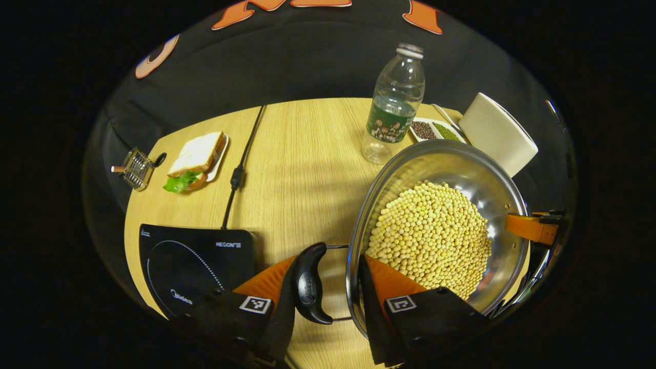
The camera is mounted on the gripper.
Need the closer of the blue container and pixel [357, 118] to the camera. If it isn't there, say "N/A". N/A
